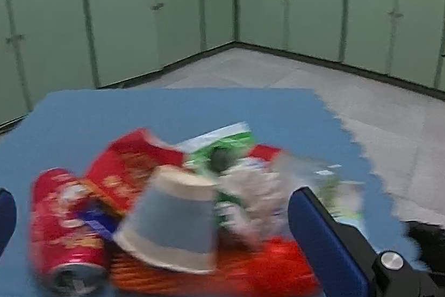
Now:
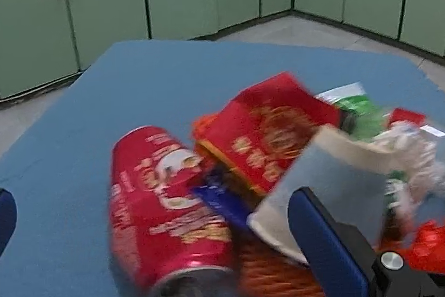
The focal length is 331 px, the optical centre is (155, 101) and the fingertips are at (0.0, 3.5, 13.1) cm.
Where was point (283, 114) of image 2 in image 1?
[141, 158]
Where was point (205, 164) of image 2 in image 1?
[91, 195]
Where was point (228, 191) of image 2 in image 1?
[105, 214]
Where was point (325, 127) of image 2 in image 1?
[163, 167]
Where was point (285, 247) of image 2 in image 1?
[137, 252]
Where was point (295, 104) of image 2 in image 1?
[148, 150]
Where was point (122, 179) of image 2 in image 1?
[36, 207]
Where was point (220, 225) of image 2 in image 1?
[94, 237]
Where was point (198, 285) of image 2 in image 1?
[79, 279]
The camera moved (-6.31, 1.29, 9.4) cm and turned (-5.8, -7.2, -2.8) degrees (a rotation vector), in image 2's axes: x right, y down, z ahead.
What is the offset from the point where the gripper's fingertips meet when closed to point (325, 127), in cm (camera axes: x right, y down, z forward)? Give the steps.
Same point in image 1: (163, 167)
Lens distortion: too large to triangulate
Depth by eye ≈ 17.3 cm
Right of the camera ≈ 9.9 cm
Down from the camera ≈ 1.5 cm
Offset = (right, down, depth) - fingertips = (9.9, 1.5, 17.3) - (0.0, 3.5, 13.1) = (9.9, -2.0, 4.2) cm
Would the fingertips close on that exact spot? no
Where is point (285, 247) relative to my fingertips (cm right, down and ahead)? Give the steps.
Same point in image 1: (137, 252)
Lens distortion: too large to triangulate
Depth by eye ≈ 16.9 cm
Right of the camera ≈ 7.6 cm
Down from the camera ≈ 8.5 cm
Offset = (right, down, depth) - fingertips = (7.6, 8.5, 16.9) - (0.0, 3.5, 13.1) = (7.6, 5.0, 3.8) cm
Would the fingertips close on that exact spot? no
